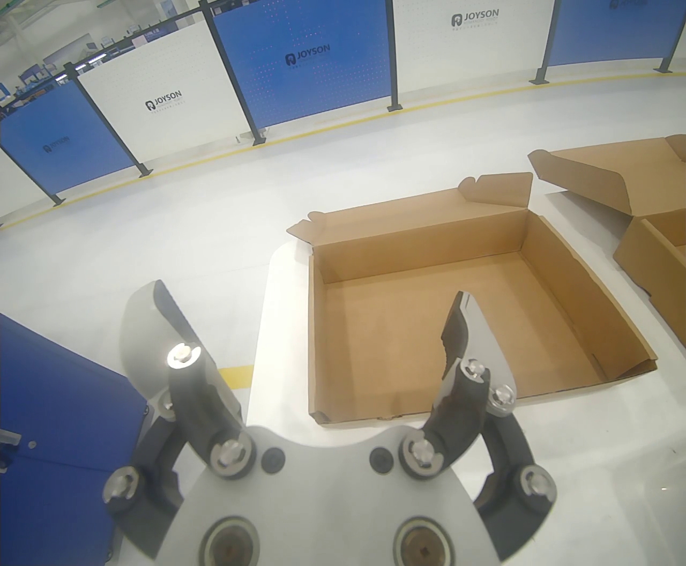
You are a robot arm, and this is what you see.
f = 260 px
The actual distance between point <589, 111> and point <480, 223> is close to 9.4ft.
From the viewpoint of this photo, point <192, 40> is 6.9ft away.
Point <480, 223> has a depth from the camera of 1.2ft.
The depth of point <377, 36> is 7.1ft.
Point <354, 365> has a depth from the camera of 1.0ft.
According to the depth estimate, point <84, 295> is 5.8ft from the camera.
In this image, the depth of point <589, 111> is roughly 6.3ft.
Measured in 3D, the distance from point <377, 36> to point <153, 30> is 6.5ft.
